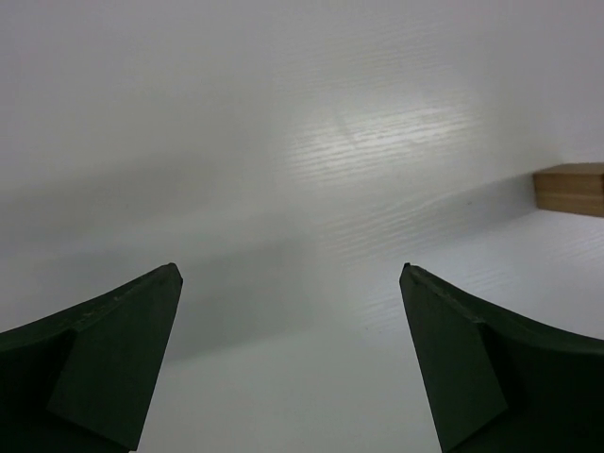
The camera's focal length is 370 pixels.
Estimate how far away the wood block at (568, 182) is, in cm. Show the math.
Actual size ~ 3.6 cm
Endpoints: (568, 164), (568, 212)
Apparent size = 212 - 164 = 48 px
Depth = focal length * actual size / apparent size = 370 * 3.6 / 48 = 27.8 cm
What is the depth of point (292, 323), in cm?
27.2
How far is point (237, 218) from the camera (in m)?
0.26
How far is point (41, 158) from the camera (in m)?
0.23
